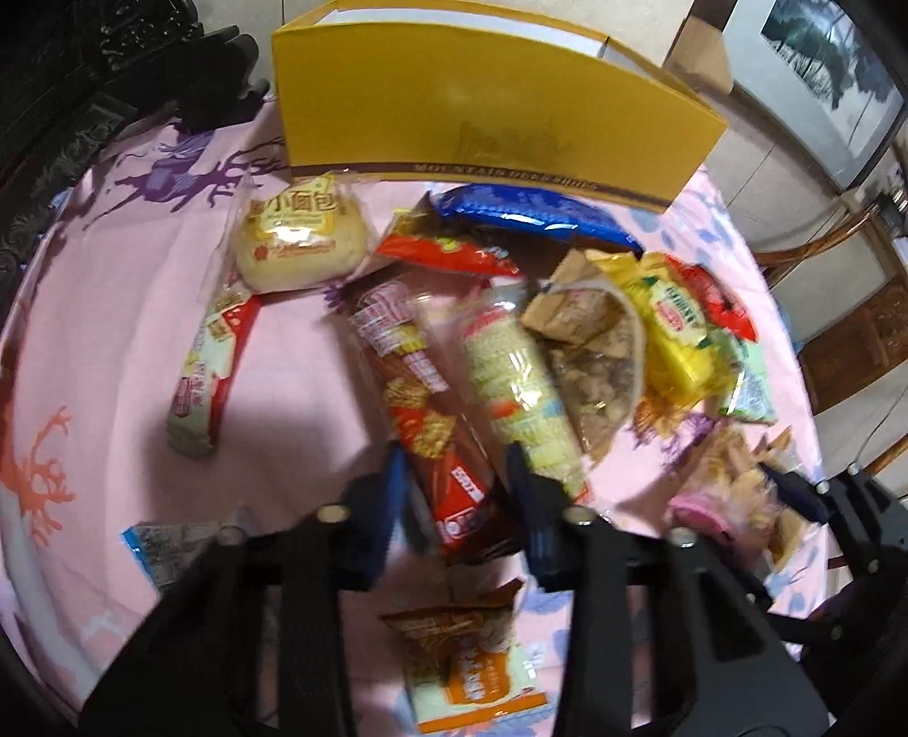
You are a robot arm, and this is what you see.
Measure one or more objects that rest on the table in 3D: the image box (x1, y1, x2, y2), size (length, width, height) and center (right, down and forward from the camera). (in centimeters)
wrapped bread bun: [233, 175, 368, 293]; [6.5, 4.6, 4.6]; [-7.6, -5.9, 15.6] cm

